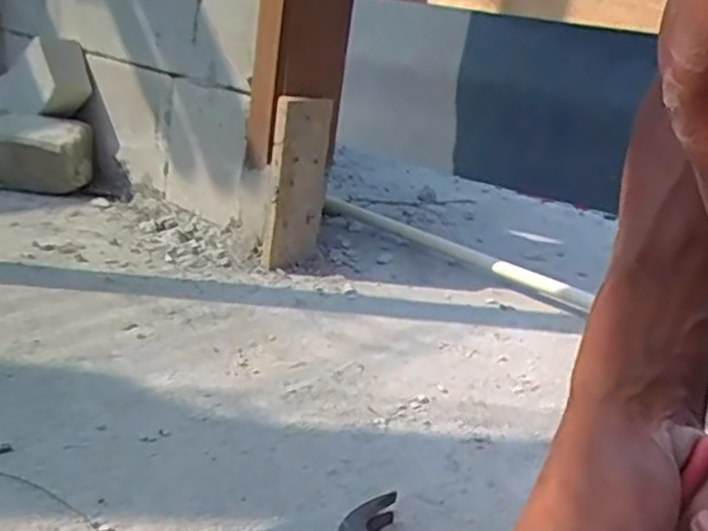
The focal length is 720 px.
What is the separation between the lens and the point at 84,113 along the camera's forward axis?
1165 mm

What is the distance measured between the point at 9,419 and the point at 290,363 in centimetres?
26.3

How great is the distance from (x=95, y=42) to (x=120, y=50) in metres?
0.044

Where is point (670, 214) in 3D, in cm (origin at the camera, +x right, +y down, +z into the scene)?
(14.6, -2.4, 33.2)

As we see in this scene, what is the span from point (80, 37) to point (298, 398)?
0.800 m

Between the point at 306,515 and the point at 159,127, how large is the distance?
717 millimetres

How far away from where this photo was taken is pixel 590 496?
254 mm

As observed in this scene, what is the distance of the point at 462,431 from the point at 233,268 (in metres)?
0.408

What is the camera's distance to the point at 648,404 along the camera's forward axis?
11.07 inches

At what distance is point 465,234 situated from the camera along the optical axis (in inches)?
47.87

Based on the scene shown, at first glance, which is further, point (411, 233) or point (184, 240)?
point (411, 233)

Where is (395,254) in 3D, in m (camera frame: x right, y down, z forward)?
(0.063, -0.016, 1.087)

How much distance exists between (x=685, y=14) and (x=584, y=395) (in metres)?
0.149

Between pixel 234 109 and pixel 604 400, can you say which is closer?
pixel 604 400

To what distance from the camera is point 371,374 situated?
732 millimetres

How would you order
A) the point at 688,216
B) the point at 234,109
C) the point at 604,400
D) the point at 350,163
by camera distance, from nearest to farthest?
1. the point at 604,400
2. the point at 688,216
3. the point at 234,109
4. the point at 350,163

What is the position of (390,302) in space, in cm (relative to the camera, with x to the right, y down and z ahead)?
(4.8, 4.8, 92.9)

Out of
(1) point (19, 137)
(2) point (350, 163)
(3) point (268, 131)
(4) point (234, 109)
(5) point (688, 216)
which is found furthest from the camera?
(2) point (350, 163)

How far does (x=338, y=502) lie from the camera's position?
1.771ft

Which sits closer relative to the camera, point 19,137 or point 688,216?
point 688,216

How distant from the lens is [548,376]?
2.566 feet

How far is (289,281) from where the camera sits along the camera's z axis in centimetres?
92.9

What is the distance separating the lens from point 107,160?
1.155 metres
